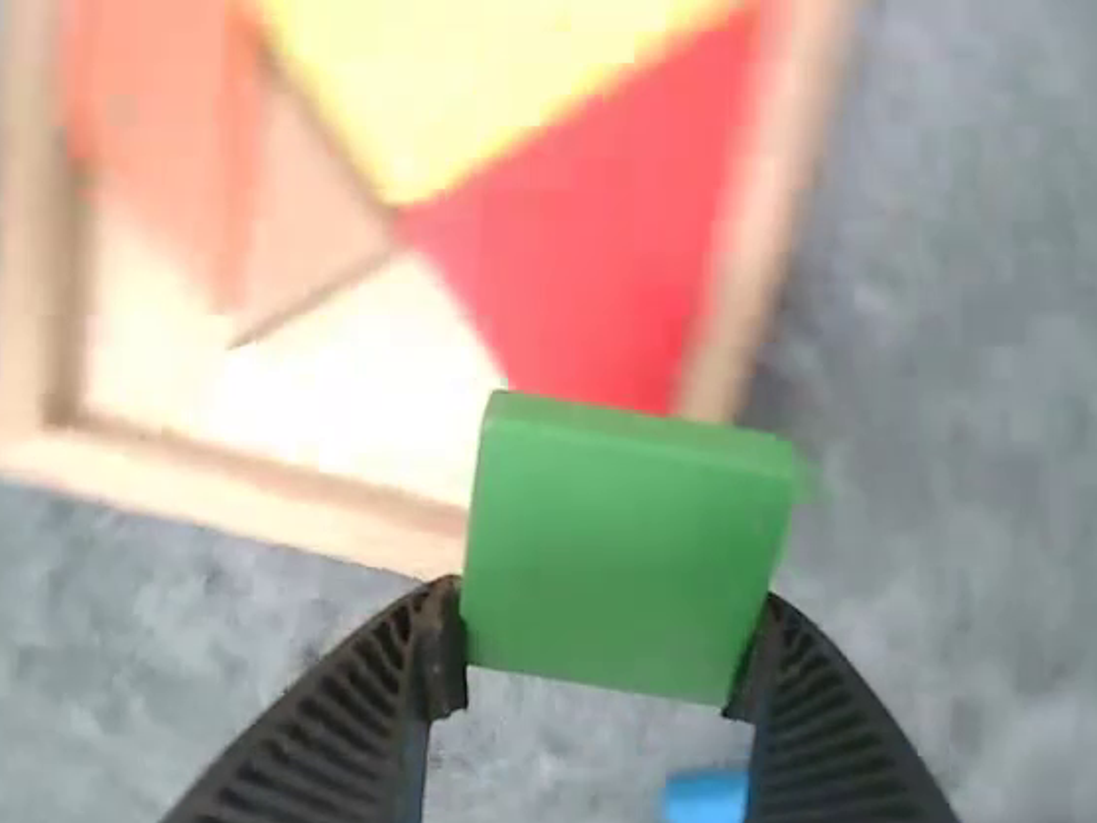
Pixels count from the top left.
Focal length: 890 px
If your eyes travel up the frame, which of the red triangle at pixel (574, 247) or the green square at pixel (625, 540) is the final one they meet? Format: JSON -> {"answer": "the red triangle"}
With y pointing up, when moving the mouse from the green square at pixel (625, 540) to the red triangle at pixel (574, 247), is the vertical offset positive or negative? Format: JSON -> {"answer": "positive"}
